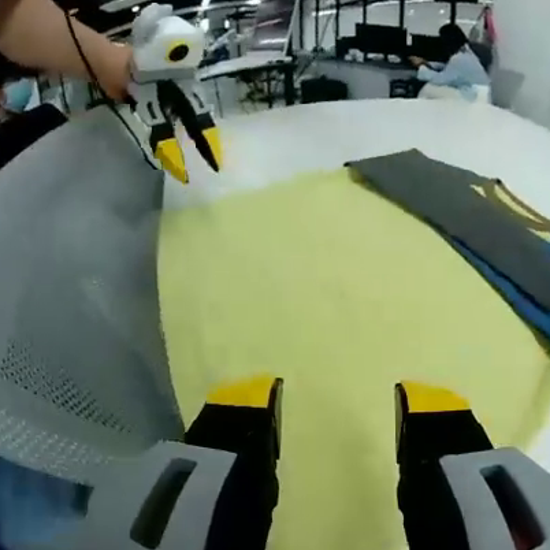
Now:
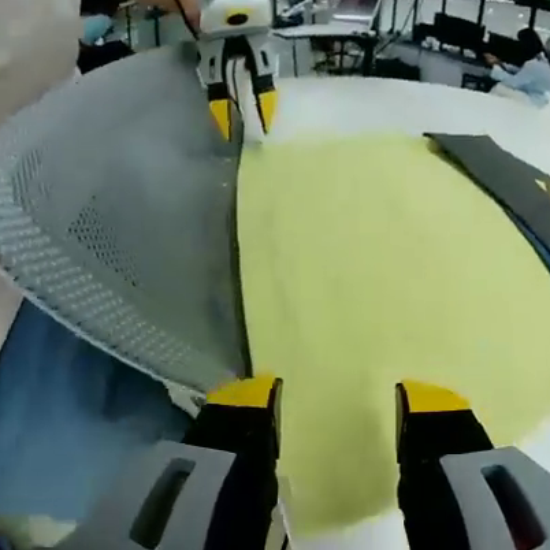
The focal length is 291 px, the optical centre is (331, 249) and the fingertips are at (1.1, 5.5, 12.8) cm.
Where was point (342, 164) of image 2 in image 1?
[261, 218]
